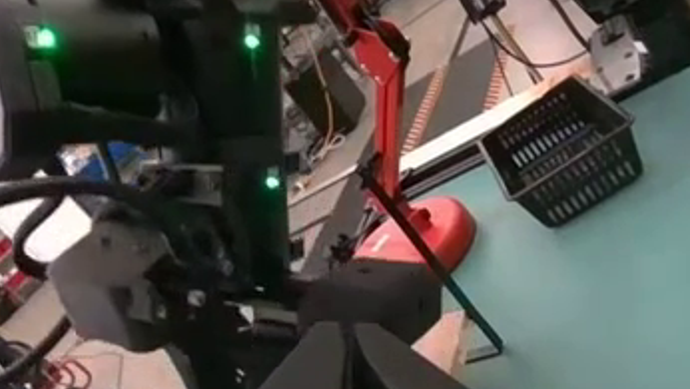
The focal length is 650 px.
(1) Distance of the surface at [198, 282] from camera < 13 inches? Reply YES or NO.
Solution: YES.
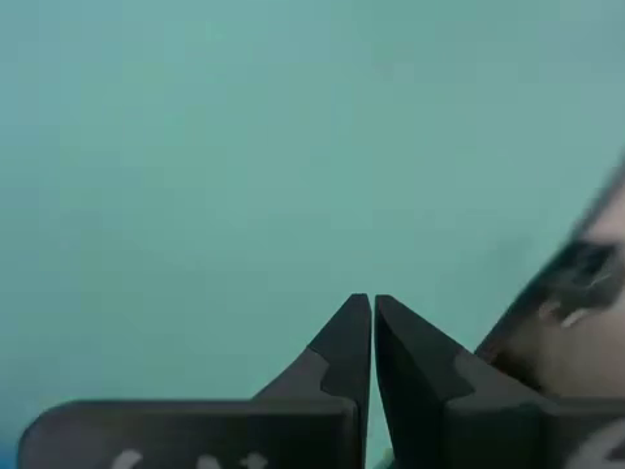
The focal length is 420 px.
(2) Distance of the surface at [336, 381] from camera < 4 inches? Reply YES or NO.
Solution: YES.
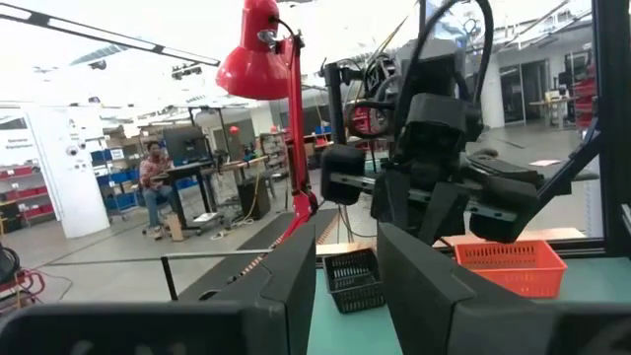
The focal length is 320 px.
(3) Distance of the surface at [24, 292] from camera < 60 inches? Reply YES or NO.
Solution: NO.
